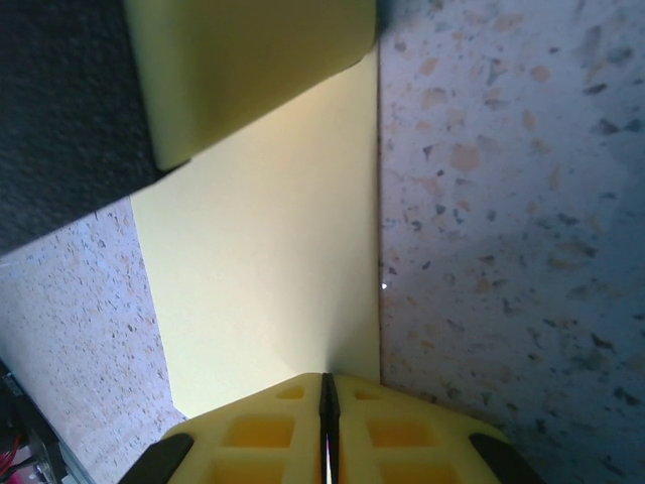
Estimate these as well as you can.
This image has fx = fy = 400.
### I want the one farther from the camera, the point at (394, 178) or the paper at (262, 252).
I think the paper at (262, 252).

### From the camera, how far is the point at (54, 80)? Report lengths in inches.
Estimated at 1.3 in.

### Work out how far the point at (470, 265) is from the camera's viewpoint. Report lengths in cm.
Approximately 6.4 cm.

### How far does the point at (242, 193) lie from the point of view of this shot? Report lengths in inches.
The point at (242, 193) sits about 3.7 in away.

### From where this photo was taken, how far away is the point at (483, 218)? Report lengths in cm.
Approximately 6.0 cm.

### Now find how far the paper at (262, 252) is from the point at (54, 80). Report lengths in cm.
Straight line: 6.5 cm.

